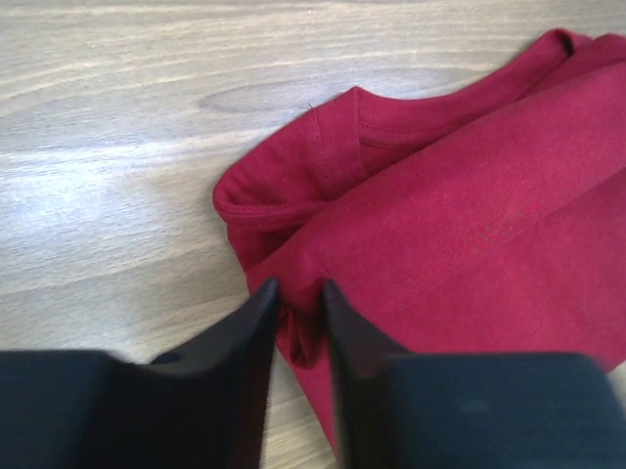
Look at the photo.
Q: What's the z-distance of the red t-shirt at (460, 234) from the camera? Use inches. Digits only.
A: 6.5
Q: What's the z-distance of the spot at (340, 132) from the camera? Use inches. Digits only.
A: 7.4
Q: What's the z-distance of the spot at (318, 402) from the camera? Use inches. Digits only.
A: 7.6
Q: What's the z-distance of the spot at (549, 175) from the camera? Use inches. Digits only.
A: 6.8
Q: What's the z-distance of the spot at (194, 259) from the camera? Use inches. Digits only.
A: 7.3
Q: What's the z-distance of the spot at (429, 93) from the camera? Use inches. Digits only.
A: 8.4
